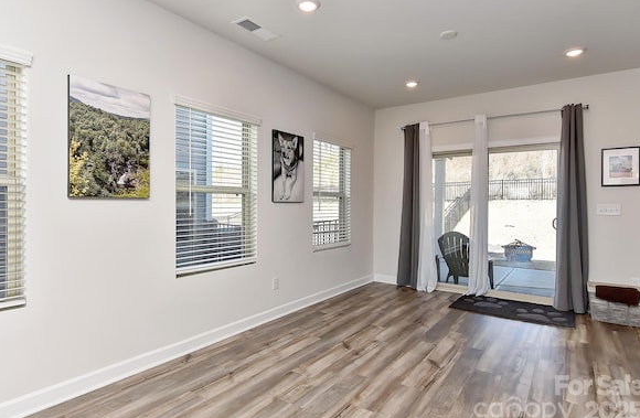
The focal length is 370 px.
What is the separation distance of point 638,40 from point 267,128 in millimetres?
3598

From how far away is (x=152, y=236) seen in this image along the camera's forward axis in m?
2.83

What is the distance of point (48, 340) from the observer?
2.25 metres

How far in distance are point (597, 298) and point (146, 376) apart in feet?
14.6

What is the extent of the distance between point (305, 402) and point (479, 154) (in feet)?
13.1

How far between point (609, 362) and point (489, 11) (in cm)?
294

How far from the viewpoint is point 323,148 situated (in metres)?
4.82

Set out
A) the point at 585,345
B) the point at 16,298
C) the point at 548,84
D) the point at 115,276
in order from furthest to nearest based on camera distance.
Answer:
the point at 548,84 → the point at 585,345 → the point at 115,276 → the point at 16,298

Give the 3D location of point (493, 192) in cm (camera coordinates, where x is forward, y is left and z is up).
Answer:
(507, -239, 23)

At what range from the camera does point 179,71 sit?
2991 mm

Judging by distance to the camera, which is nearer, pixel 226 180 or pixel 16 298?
pixel 16 298

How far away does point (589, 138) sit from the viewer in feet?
14.5

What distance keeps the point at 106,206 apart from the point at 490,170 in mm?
4643

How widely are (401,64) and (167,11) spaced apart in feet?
7.75

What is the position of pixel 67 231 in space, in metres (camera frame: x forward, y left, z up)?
(2.34, 1.63, -0.14)

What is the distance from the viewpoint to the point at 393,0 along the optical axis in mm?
2736

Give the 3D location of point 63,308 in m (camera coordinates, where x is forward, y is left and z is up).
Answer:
(2.32, 1.64, -0.64)

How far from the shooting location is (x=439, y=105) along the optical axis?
17.7 feet

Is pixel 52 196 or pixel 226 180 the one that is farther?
pixel 226 180

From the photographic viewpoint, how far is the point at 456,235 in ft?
17.5

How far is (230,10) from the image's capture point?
114 inches

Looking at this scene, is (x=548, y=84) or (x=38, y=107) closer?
(x=38, y=107)

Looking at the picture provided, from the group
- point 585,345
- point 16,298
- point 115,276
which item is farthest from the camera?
point 585,345
